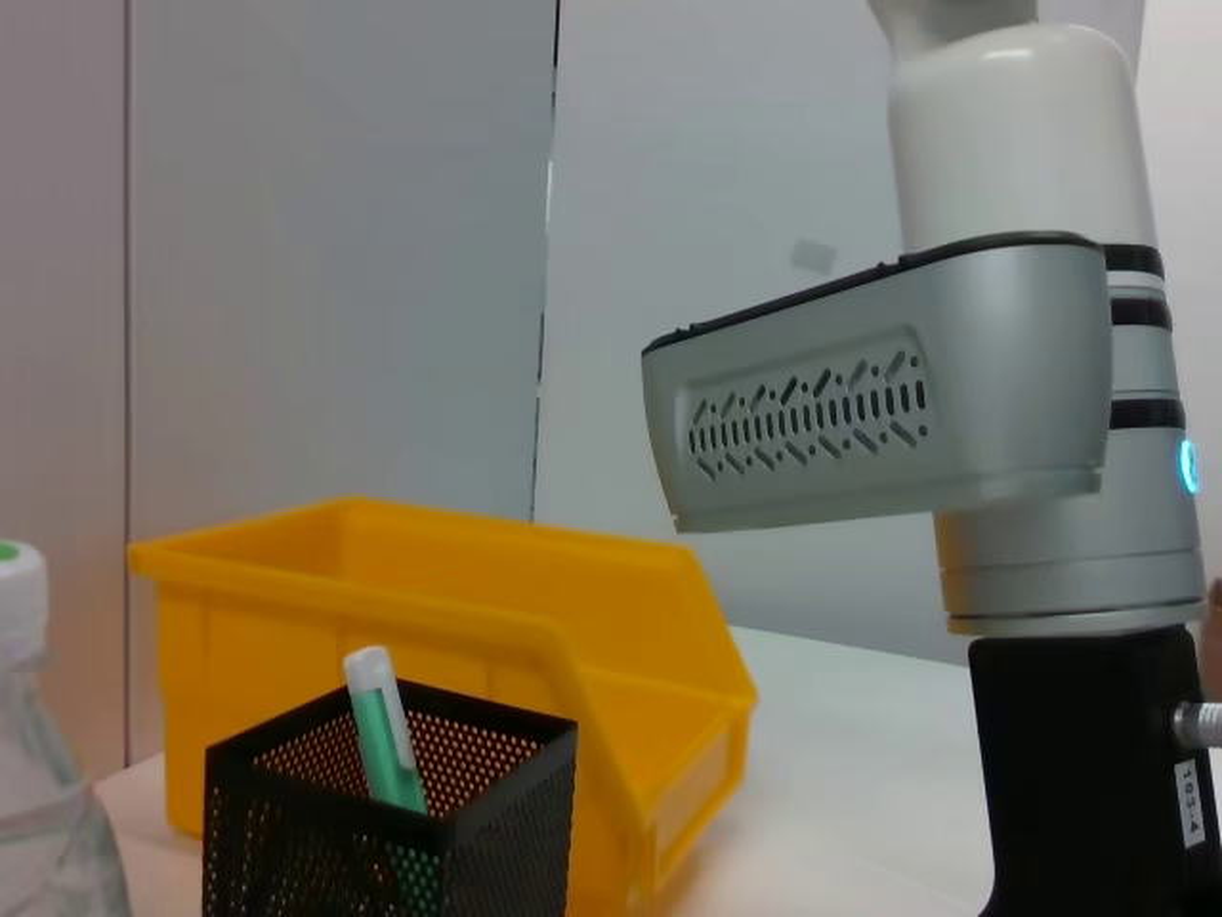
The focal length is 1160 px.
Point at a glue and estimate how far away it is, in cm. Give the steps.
Location: (386, 728)
Endpoints: (359, 738), (408, 726)
Span in the image = √((408 − 359)² + (738 − 726)²) = 50 px
Actual span ≈ 1.4 cm
Distance from the camera = focal length × actual span ÷ span in the image = 1160 × 1.4 ÷ 50 = 32.5 cm
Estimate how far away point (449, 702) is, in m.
0.346
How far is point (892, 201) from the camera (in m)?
0.829
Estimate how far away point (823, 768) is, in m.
0.593
